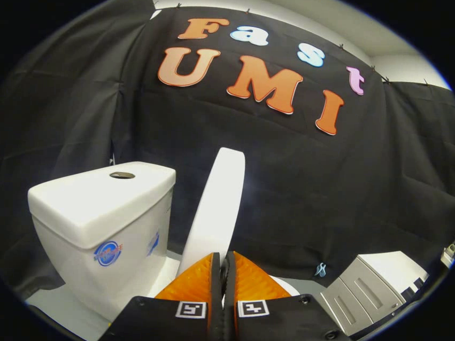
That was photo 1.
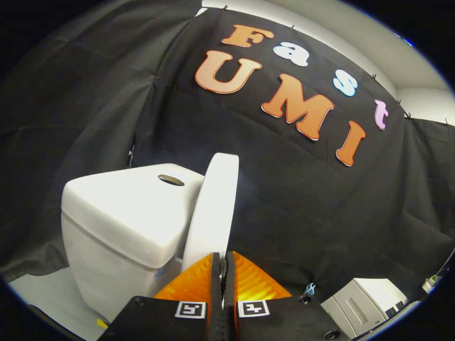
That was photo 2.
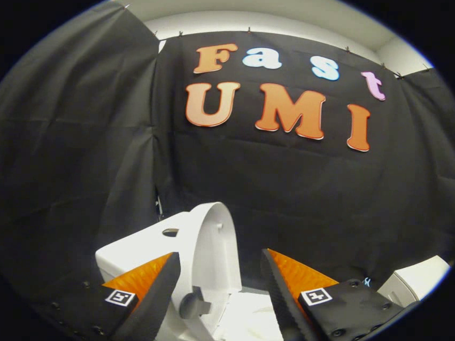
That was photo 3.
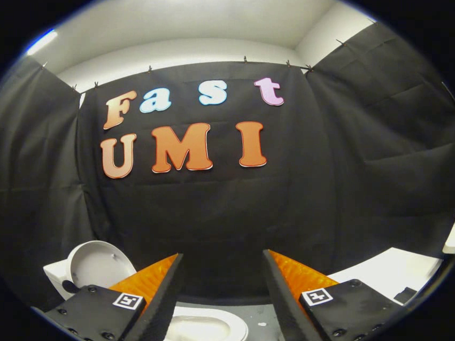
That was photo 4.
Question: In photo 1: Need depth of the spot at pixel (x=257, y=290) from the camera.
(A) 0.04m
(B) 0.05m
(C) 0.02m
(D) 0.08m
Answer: D

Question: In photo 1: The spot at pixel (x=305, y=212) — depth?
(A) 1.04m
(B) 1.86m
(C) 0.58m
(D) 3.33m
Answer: A

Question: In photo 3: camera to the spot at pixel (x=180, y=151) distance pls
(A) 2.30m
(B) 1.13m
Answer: B

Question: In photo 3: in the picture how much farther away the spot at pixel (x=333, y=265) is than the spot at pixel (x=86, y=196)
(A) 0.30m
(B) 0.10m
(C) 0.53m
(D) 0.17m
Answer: D

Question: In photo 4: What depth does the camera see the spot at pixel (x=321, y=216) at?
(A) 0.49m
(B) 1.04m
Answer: B

